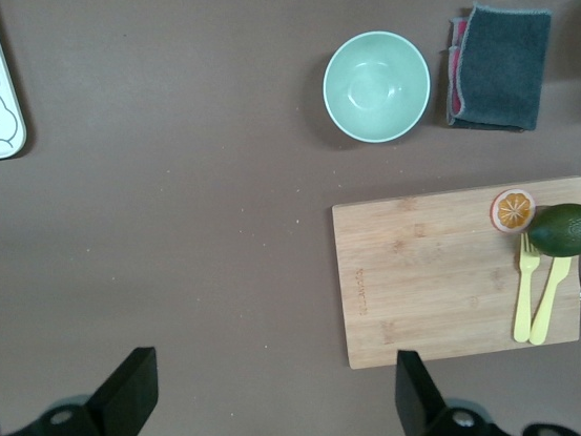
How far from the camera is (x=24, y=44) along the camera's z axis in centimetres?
49.7

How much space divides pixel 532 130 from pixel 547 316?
0.256 meters

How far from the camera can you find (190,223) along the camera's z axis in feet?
1.787

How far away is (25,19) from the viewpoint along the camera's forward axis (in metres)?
0.490

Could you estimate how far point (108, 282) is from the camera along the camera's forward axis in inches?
22.36

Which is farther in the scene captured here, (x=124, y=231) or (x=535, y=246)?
(x=124, y=231)

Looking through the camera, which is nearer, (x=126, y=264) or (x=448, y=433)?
(x=448, y=433)

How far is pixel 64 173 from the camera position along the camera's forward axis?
0.533 m

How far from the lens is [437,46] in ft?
1.583

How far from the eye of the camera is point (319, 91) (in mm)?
500

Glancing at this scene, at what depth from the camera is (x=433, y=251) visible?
530 millimetres

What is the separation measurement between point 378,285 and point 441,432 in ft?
1.486

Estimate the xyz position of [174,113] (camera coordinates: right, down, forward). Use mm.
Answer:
(-144, -130, 511)

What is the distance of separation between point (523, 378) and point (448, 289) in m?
0.199

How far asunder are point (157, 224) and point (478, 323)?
459mm

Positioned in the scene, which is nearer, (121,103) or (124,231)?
(121,103)

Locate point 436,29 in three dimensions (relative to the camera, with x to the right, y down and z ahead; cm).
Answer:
(17.7, -22.7, 47.8)

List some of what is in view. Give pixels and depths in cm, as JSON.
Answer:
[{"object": "avocado", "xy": [567, 229], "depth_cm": 45.9}]
